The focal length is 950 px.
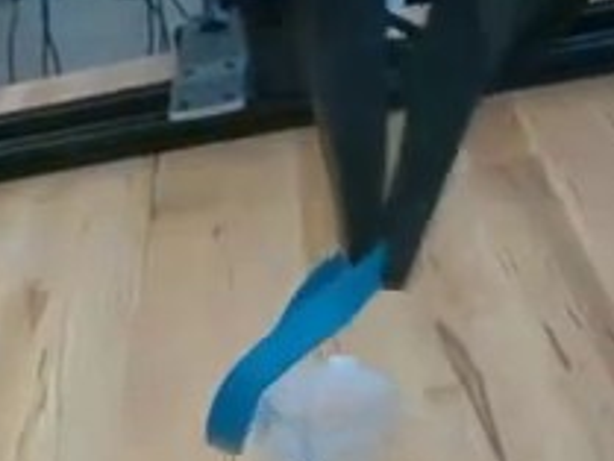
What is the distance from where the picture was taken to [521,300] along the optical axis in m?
0.44

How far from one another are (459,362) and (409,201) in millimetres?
275

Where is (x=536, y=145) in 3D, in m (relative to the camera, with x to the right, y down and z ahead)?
(0.128, -0.046, 0.564)

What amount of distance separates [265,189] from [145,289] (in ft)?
0.36

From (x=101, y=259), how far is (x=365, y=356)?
183 millimetres

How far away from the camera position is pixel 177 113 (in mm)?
636

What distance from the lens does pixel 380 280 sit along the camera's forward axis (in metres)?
0.15

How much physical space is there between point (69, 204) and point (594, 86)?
0.33 meters

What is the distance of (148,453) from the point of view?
39.0 centimetres

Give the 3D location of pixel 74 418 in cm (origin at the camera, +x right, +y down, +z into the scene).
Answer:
(-10.5, 8.5, 41.7)

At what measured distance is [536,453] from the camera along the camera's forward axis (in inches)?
14.17

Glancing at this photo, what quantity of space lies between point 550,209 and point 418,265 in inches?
3.06

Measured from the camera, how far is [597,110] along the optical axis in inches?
23.11

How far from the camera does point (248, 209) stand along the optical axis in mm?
556

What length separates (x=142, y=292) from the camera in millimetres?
499

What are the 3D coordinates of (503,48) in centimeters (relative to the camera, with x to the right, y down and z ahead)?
(2.9, -2.6, 14.9)

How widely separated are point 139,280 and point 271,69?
0.19 meters

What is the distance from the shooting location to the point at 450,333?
43.0cm
